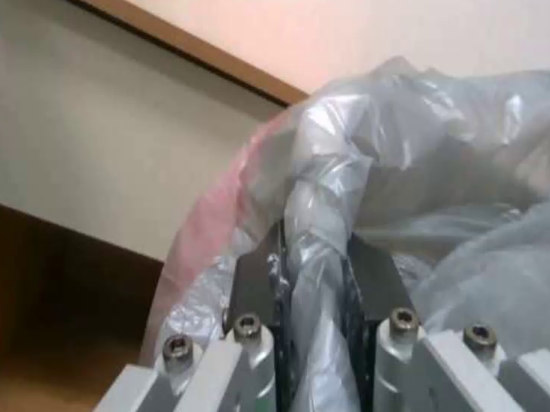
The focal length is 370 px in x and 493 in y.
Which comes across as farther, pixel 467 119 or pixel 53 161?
pixel 53 161

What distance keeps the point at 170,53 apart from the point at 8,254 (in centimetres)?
28.0

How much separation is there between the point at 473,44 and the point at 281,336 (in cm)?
72.7

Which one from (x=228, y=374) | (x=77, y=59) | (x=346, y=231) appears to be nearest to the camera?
(x=228, y=374)

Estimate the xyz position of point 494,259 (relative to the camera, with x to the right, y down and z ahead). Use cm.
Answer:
(9.9, 1.8, 16.3)

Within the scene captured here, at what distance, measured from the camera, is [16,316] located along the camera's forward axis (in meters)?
0.492

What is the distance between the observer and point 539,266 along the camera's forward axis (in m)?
0.160

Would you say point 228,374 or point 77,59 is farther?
point 77,59

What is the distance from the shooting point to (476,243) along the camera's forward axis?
16.5 cm

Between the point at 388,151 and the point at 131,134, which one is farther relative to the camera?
the point at 131,134

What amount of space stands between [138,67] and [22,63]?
0.094m

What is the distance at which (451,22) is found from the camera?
664 millimetres

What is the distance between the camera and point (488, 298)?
0.506ft

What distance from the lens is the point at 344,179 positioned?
0.427 ft

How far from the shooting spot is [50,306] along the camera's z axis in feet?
1.931

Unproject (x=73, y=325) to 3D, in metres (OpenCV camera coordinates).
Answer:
(-0.317, 0.142, 0.576)

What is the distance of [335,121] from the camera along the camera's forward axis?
14.0 centimetres

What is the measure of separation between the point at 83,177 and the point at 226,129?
13.5cm

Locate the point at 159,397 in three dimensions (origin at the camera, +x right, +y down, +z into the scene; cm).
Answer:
(-2.6, 3.3, 8.2)

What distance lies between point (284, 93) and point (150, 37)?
121mm

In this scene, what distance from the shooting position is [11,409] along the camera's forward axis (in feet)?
1.425

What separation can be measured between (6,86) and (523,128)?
373 millimetres

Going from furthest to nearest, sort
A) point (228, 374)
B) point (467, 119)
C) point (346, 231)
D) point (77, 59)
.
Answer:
1. point (77, 59)
2. point (467, 119)
3. point (346, 231)
4. point (228, 374)
